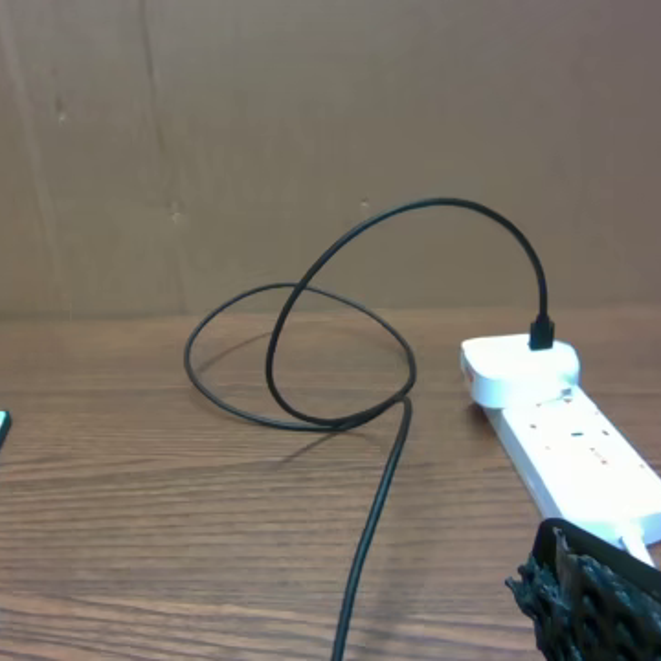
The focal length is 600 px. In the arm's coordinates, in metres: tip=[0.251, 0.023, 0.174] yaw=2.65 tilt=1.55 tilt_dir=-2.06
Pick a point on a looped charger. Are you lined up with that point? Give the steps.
Looped charger: at (380, 481)
Going straight down, the gripper lands: below the picture
Error right in the picture ≈ 0.069 m
Error up in the picture ≈ 0.229 m
Picture right, in the arm's axes = (cos(yaw), sin(yaw)) = (cos(2.65), sin(2.65)) = (-0.882, 0.472)
Picture up, in the arm's axes = (-sin(yaw), cos(yaw)) = (-0.472, -0.882)
Move = error right × picture right + error up × picture up = 0.069 × (-0.882, 0.472) + 0.229 × (-0.472, -0.882) = (-0.169, -0.169) m
Goal = tip + move = (0.251, 0.023) + (-0.169, -0.169) = (0.082, -0.146) m
Length of the move = √((-0.169)² + (-0.169)²) = 0.239 m
Lined up (within 0.02 m)? 0.239 ≥ 0.02, so no
